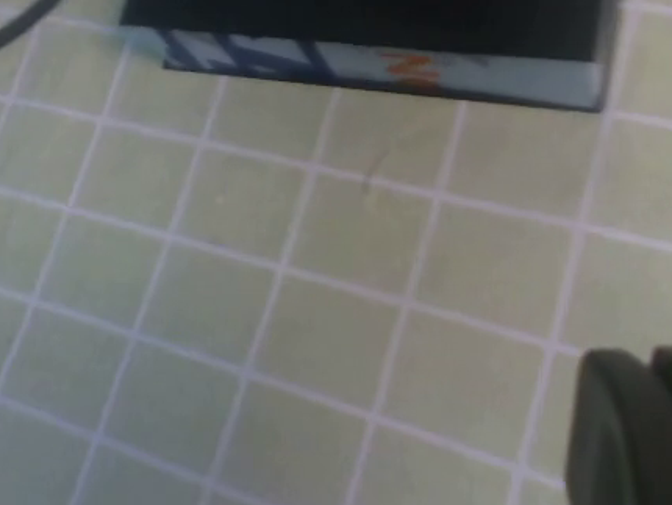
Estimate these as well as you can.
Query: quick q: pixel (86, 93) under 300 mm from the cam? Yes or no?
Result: No
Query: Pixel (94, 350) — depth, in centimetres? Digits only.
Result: 36.5
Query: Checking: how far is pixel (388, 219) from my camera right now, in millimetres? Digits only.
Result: 349
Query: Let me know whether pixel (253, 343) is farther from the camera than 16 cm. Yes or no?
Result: Yes
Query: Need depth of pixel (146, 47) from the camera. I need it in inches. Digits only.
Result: 15.7
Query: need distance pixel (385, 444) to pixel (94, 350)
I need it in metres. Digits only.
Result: 0.121
